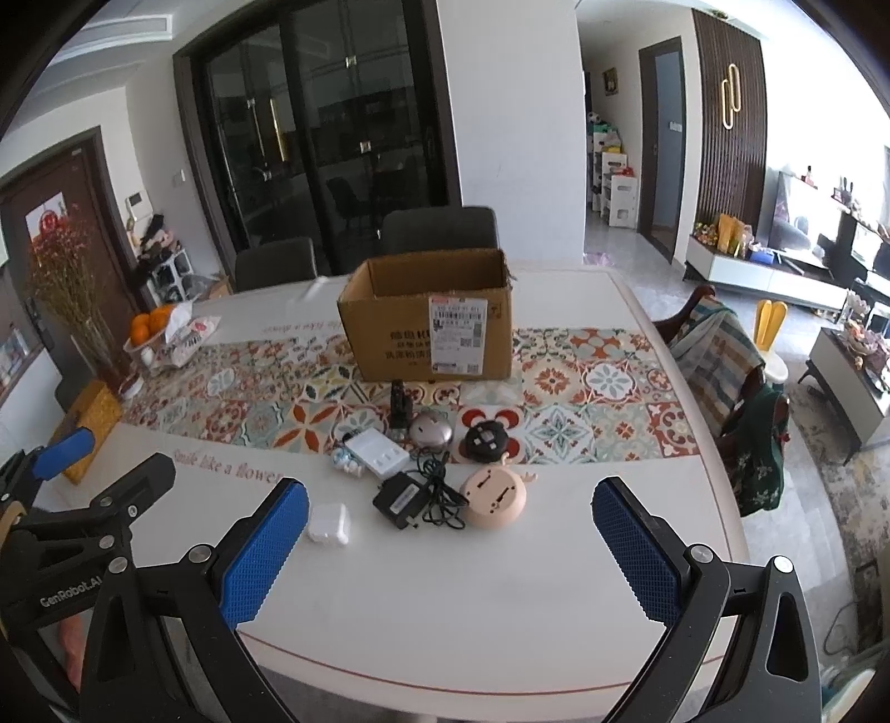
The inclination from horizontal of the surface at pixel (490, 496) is 6 degrees.
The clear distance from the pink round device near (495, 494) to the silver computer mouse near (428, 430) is 6.7cm.
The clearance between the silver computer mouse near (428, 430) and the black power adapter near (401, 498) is 5.2cm.
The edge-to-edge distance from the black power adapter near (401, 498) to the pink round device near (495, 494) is 3.4cm.
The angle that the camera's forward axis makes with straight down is 51 degrees.
